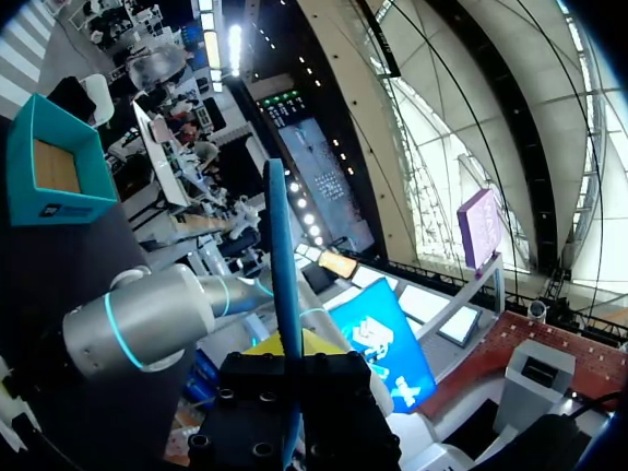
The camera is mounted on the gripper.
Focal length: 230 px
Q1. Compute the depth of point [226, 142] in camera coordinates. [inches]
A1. 208.5in from the camera.

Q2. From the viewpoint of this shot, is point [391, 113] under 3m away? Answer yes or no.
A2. no

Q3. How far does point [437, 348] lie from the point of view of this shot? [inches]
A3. About 90.9in.

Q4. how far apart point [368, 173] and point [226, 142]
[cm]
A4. Around 373.1cm, point to point.

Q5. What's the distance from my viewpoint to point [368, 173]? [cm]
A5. 568.9cm or so.

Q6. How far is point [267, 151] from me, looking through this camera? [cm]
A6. About 572.7cm.

